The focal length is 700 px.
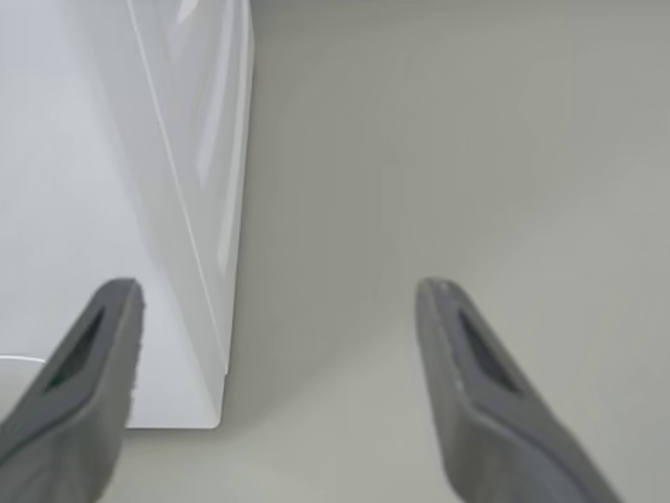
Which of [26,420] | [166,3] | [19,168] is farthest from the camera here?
[166,3]

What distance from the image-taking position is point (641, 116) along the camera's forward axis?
27.99 inches

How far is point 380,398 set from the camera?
0.531 m

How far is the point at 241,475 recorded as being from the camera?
19.45 inches

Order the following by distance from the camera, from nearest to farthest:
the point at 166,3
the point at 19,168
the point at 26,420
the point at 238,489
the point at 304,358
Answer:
1. the point at 26,420
2. the point at 19,168
3. the point at 166,3
4. the point at 238,489
5. the point at 304,358

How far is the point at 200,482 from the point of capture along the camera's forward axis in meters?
0.490

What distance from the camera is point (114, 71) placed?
26.2cm

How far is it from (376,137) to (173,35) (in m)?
0.360

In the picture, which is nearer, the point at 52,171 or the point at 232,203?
the point at 52,171

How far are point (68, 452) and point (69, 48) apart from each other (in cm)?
18.5

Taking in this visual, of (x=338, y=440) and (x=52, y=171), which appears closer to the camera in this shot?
(x=52, y=171)

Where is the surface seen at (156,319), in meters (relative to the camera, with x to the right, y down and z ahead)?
(-0.096, 0.036, 0.366)

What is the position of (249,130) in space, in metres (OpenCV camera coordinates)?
(-0.090, -0.126, 0.719)

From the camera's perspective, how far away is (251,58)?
0.759 meters

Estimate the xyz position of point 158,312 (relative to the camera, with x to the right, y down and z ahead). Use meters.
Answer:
(-0.094, 0.032, 0.362)

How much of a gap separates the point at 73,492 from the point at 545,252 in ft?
1.881

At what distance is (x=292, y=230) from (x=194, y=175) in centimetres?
22.3

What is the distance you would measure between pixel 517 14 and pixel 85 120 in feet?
2.240

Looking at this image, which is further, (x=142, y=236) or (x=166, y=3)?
(x=166, y=3)

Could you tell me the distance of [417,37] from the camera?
0.805 m

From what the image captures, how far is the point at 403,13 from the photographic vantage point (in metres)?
0.834

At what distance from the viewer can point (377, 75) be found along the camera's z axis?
2.514 ft

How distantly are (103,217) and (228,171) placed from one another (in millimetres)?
276
